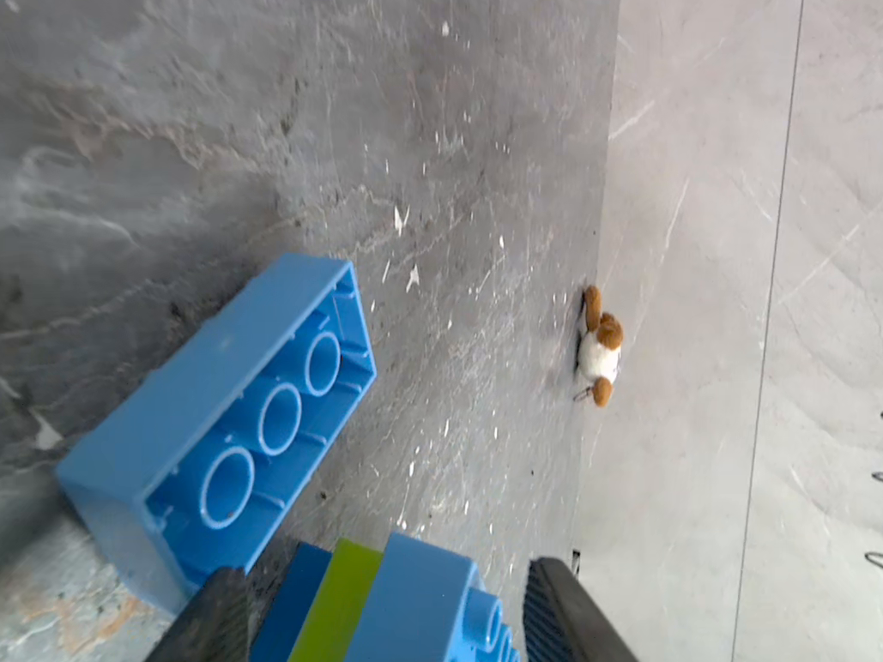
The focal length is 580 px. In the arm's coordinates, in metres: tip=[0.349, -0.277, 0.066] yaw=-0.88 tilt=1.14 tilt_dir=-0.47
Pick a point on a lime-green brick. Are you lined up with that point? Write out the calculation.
Lime-green brick: pixel (341, 597)
Going straight down, the gripper lands at: (261, 560)
Gap right in the picture ≈ 0.029 m
Gap up in the picture ≈ -0.023 m
Picture right, in the arm's axes = (cos(yaw), sin(yaw)) = (cos(-0.88), sin(-0.88)) = (0.637, -0.771)
Picture up, in the arm's axes = (-sin(yaw), cos(yaw)) = (0.771, 0.637)
Move = gap right × picture right + gap up × picture up = 0.029 × (0.637, -0.771) + (-0.023) × (0.771, 0.637) = (0.001, -0.037) m
Goal = tip + move = (0.349, -0.277) + (0.001, -0.037) = (0.350, -0.314) m
Distance to move = √(0.001² + (-0.037)²) = 0.037 m
Lined up (within 0.02 m)? 0.037 ≥ 0.02, so no
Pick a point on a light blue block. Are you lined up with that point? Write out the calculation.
Light blue block: pixel (192, 468)
Going straight down, the gripper lands at: (261, 560)
Gap right in the picture ≈ -0.013 m
Gap up in the picture ≈ 0.021 m
Picture right, in the arm's axes = (cos(yaw), sin(yaw)) = (cos(-0.88), sin(-0.88)) = (0.637, -0.771)
Picture up, in the arm's axes = (-sin(yaw), cos(yaw)) = (0.771, 0.637)
Move = gap right × picture right + gap up × picture up = -0.013 × (0.637, -0.771) + 0.021 × (0.771, 0.637) = (0.008, 0.023) m
Goal = tip + move = (0.349, -0.277) + (0.008, 0.023) = (0.357, -0.254) m
Distance to move = √(0.008² + 0.023²) = 0.024 m
Lined up (within 0.02 m)? 0.024 ≥ 0.02, so no
